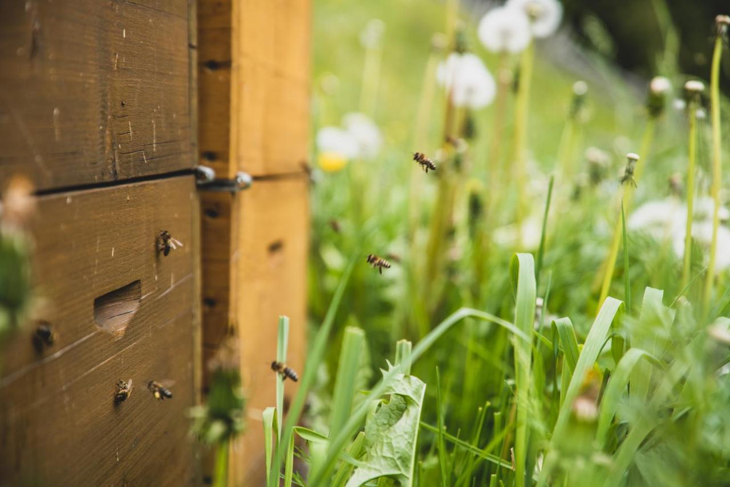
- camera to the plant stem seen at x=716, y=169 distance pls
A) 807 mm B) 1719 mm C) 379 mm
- C)
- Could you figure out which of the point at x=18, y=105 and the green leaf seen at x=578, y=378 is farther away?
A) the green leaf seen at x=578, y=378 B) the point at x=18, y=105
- A)
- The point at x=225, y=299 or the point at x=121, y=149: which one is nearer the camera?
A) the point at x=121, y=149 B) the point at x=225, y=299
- A)
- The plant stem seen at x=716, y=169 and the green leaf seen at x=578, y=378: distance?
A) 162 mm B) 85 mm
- A)
